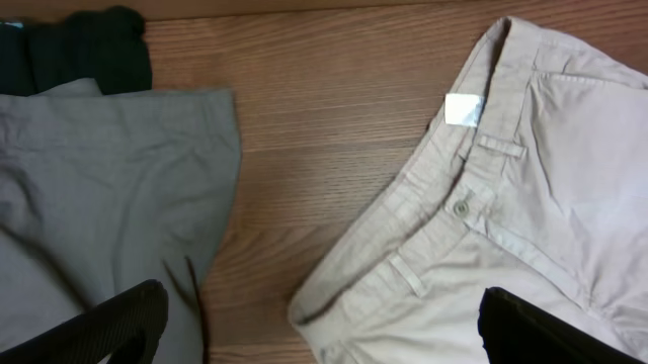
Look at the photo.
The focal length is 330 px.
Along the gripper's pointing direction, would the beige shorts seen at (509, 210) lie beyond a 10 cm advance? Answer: yes
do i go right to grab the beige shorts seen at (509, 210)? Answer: yes
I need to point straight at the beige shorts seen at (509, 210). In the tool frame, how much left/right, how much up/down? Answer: right 20.0 cm; down 11.1 cm
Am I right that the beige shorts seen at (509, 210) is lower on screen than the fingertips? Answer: no
